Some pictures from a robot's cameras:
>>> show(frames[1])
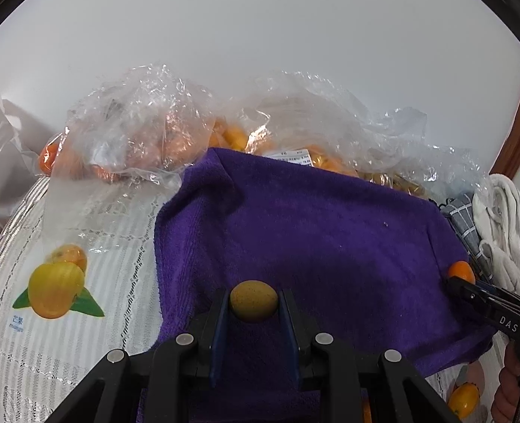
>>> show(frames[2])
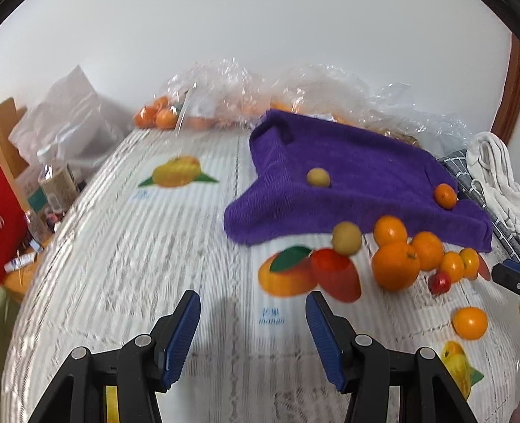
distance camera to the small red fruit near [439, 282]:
0.154 m
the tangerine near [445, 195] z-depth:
0.260 m
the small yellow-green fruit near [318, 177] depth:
0.230 m
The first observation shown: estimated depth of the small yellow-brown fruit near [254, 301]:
0.107 m
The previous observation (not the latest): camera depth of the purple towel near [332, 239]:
0.209 m
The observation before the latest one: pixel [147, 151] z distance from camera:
0.195 m
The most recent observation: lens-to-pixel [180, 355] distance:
0.069 m
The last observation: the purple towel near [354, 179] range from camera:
0.274 m
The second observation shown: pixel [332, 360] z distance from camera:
0.066 m
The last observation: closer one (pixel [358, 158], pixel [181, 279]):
pixel [181, 279]
